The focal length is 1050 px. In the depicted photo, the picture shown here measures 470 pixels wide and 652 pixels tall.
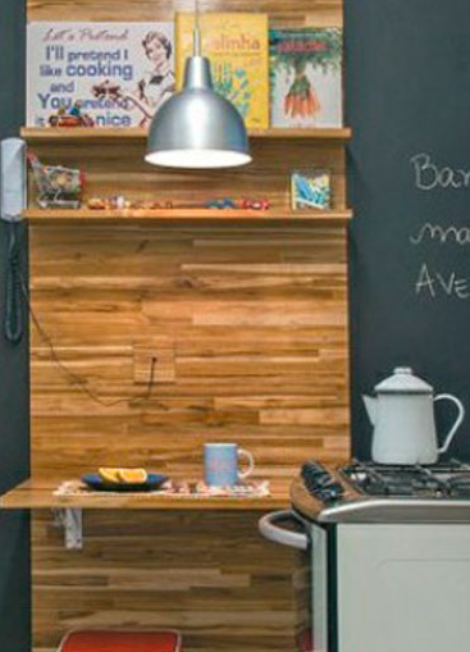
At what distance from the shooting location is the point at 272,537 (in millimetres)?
1939

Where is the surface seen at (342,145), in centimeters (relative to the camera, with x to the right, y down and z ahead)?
(30, -51, 310)

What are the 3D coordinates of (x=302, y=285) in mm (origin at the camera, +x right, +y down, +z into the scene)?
(190, -115, 3067)

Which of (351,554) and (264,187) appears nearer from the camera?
(351,554)

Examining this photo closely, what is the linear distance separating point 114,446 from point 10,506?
59cm

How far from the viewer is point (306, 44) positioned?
309 cm

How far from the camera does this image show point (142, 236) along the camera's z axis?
303 cm

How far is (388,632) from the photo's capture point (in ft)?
5.58

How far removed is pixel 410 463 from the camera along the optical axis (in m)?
2.66

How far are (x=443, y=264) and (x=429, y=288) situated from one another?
3.2 inches

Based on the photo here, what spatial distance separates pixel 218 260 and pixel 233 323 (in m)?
0.19

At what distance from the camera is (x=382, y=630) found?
1.70m

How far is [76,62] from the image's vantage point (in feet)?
9.93

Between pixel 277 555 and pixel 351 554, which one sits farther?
pixel 277 555

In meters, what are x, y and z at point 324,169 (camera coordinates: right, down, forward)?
(0.25, -0.44, 3.08)

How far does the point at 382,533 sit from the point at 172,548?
136 cm

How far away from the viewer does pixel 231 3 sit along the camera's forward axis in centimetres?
310

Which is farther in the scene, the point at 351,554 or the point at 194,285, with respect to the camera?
the point at 194,285

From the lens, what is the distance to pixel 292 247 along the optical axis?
3.06 metres

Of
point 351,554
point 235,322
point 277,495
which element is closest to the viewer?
point 351,554

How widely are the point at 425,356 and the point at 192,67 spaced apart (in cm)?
107

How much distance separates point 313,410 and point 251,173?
698mm

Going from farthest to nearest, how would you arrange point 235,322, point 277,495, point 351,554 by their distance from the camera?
1. point 235,322
2. point 277,495
3. point 351,554
